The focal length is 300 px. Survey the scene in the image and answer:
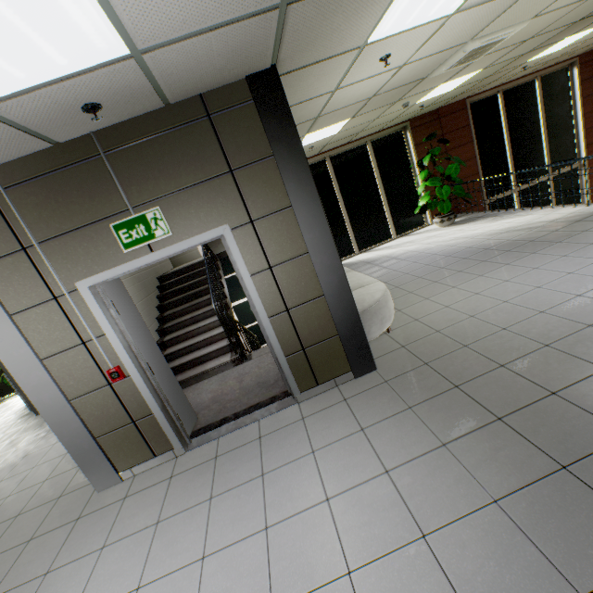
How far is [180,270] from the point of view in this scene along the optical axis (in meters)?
7.14

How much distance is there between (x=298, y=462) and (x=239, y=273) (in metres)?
1.92

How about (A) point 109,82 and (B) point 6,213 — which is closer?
(A) point 109,82

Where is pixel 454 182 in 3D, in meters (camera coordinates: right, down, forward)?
(4.78, -3.46, 8.97)

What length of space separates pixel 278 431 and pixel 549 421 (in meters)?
2.35

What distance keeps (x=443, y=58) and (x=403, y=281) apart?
11.7 ft

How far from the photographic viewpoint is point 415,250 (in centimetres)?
769

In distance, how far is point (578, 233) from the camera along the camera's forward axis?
506cm

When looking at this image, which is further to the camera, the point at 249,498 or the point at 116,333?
the point at 116,333

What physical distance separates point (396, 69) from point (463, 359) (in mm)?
3877

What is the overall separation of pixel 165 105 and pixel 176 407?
3.21 metres

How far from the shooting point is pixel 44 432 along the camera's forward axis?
5.45 metres

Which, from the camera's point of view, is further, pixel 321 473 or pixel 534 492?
pixel 321 473

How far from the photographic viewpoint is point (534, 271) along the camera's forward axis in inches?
172

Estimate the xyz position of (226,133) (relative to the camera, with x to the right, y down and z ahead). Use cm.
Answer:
(-65, -151, 276)

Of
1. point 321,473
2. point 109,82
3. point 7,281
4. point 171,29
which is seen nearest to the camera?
point 171,29

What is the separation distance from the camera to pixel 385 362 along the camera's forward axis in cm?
361

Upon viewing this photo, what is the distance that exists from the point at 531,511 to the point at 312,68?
3985 millimetres

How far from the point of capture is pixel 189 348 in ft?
18.0

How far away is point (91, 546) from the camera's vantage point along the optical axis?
266cm

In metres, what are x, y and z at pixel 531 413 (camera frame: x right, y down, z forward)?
(1.82, 0.91, 2.30)

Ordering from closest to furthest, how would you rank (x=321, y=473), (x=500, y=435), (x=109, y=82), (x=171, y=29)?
1. (x=171, y=29)
2. (x=109, y=82)
3. (x=500, y=435)
4. (x=321, y=473)

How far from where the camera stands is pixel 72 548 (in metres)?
2.71
